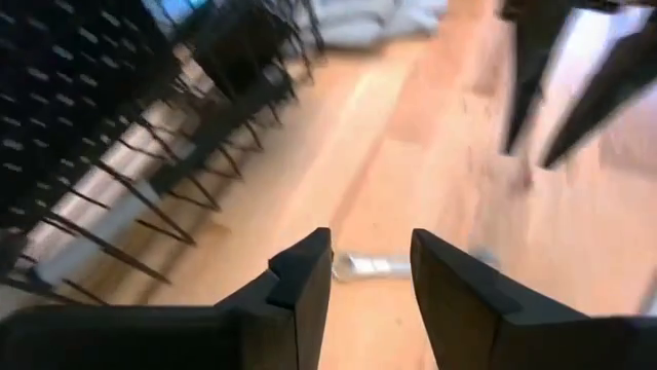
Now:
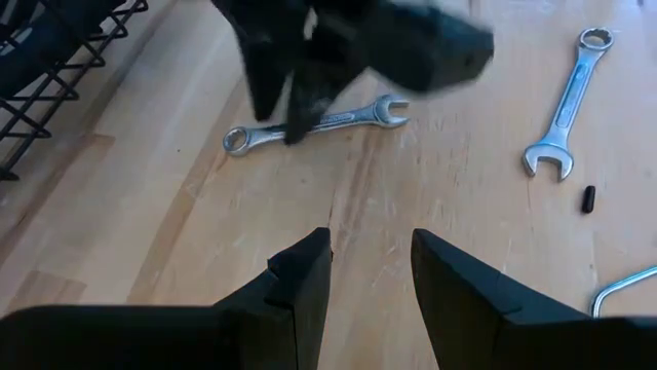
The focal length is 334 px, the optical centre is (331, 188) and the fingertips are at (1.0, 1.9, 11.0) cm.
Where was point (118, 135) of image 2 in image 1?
[234, 229]
